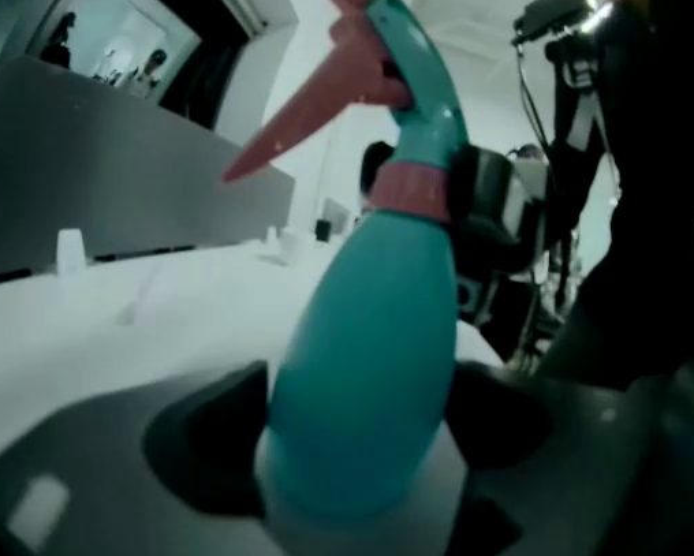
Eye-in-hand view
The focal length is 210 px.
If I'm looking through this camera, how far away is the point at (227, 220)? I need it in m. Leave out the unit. 0.457
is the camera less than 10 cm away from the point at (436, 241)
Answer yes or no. Yes.
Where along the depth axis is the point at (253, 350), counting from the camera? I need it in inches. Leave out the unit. 6.7
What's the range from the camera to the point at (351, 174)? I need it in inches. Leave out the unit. 75.1
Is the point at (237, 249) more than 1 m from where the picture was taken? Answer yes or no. No.
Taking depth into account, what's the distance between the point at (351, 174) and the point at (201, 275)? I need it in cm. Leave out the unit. 194.4
